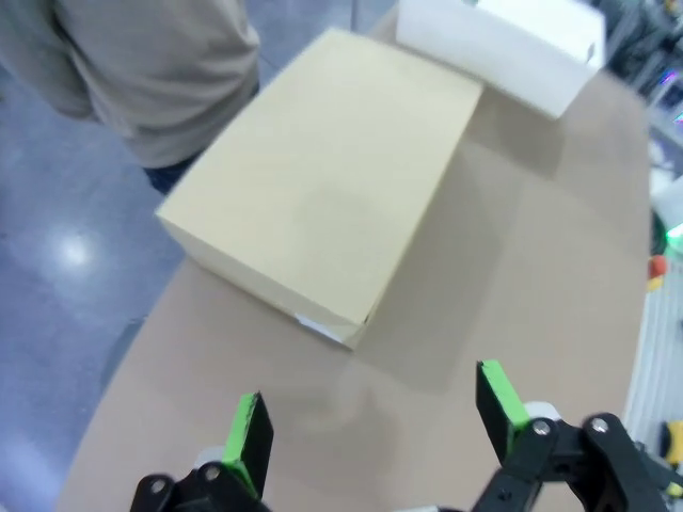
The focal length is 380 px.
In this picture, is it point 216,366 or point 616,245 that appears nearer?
point 216,366

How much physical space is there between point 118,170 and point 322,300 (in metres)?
1.637

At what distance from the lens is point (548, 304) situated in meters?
0.453

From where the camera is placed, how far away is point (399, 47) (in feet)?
1.986

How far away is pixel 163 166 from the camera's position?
63.1 cm

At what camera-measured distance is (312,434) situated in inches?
15.12

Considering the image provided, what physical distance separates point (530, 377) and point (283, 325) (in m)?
0.298

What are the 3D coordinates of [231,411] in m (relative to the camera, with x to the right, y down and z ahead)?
(-0.127, 0.144, 0.386)

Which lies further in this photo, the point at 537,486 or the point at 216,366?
the point at 216,366

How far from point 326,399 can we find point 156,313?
0.223 m

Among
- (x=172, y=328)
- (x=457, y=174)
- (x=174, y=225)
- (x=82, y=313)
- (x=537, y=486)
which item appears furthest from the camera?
(x=82, y=313)

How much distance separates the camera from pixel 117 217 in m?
1.411

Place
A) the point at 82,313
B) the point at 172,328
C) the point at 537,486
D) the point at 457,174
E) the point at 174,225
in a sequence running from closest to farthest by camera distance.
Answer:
the point at 537,486 < the point at 174,225 < the point at 172,328 < the point at 457,174 < the point at 82,313

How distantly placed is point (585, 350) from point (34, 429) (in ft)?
5.715

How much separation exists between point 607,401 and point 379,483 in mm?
313

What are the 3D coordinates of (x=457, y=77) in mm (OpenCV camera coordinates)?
(135, -251, 426)

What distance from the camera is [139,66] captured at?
42.4 centimetres

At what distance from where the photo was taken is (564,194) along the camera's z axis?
52.0cm

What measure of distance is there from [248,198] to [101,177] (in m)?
1.578

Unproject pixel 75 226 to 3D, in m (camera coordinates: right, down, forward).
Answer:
(-1.196, -0.223, 1.381)

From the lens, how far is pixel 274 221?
0.339 metres

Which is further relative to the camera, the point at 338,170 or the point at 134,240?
the point at 134,240

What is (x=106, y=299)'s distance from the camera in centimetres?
128.5
